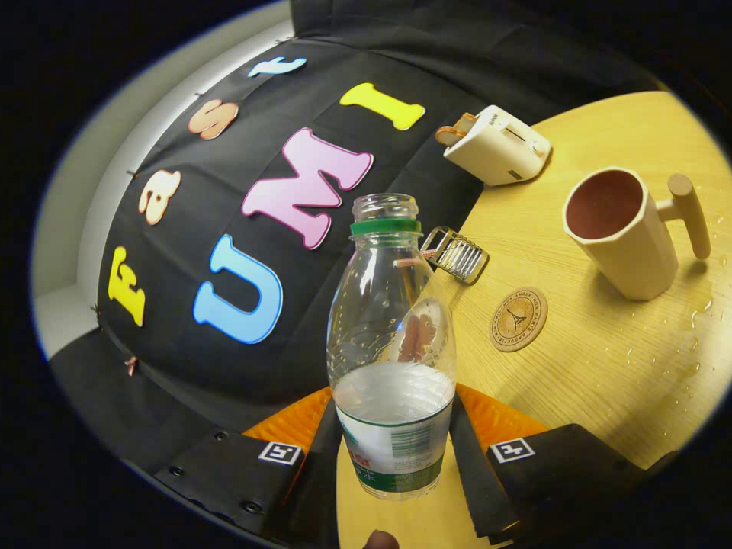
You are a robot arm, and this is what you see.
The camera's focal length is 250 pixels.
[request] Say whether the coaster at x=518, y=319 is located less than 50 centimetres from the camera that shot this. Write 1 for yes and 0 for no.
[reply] 1
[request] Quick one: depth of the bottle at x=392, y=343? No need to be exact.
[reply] about 9 centimetres
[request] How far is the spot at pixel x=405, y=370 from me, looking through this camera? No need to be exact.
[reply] about 9 centimetres
